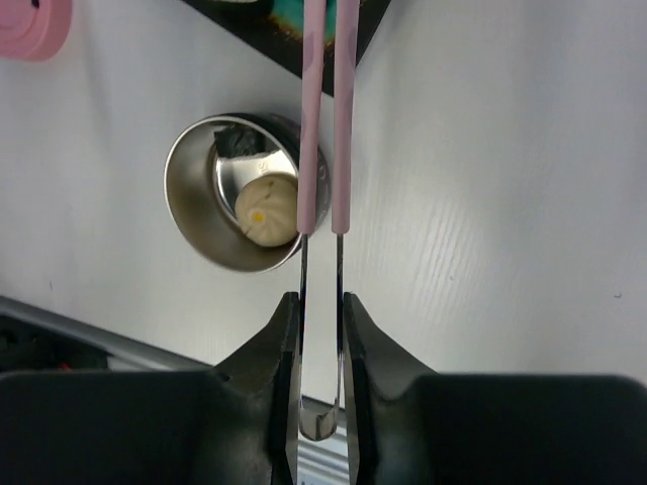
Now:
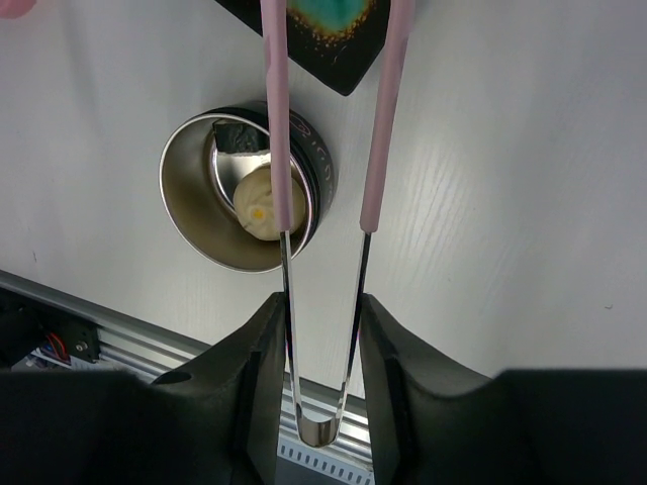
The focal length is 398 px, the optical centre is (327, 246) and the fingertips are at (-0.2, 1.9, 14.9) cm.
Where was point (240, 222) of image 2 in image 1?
[241, 227]
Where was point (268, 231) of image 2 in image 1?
[268, 235]
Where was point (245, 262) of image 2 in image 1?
[246, 264]
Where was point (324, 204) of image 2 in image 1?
[320, 204]
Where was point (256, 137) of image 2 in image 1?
[254, 141]
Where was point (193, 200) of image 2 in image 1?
[196, 206]
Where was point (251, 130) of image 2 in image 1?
[249, 134]
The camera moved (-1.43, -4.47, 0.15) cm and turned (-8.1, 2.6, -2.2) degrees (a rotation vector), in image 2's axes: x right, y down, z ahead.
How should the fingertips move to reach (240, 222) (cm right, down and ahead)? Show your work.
In image 1: (241, 227)
Lens distortion: small
Without the rotation = (241, 227) rotated by (8.1, -2.6, 2.2) degrees = (222, 166)
Parallax in y = 166 − 222 = -56 px
Pixels from centre = 166 − 246 = -80 px
Depth = (focal length × move down − pixels from centre × move ahead) ÷ parallax = (398 × (-4.47) − (-80) × 0.15) ÷ (-56) = (-1779.06 − (-12)) ÷ (-56) = -1767.06 ÷ (-56) = 31.6 cm
Right of the camera = (x − centre x) × depth ÷ focal length = (240 − 327) × 31.6 ÷ 398 = -6.9 cm
Down from the camera = (y − centre y) × depth ÷ focal length = (222 − 246) × 31.6 ÷ 398 = -1.9 cm
Offset = (right, down, depth) − fingertips = (-6.9, -1.9, 31.6) − (-0.2, 1.9, 14.9) = (-6.7, -3.8, 16.7) cm
Between the fingers? no
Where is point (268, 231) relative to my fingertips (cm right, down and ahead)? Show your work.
In image 1: (268, 235)
Lens distortion: small
Without the rotation = (268, 235) rotated by (8.1, -2.6, 2.2) degrees = (250, 175)
Parallax in y = 175 − 231 = -56 px
Pixels from centre = 175 − 246 = -71 px
Depth = (focal length × move down − pixels from centre × move ahead) ÷ parallax = (398 × (-4.47) − (-71) × 0.15) ÷ (-56) = (-1779.06 − (-10.65)) ÷ (-56) = -1768.41 ÷ (-56) = 31.6 cm
Right of the camera = (x − centre x) × depth ÷ focal length = (268 − 327) × 31.6 ÷ 398 = -4.7 cm
Down from the camera = (y − centre y) × depth ÷ focal length = (231 − 246) × 31.6 ÷ 398 = -1.2 cm
Offset = (right, down, depth) − fingertips = (-4.7, -1.2, 31.6) − (-0.2, 1.9, 14.9) = (-4.5, -3.1, 16.7) cm
Between the fingers? no
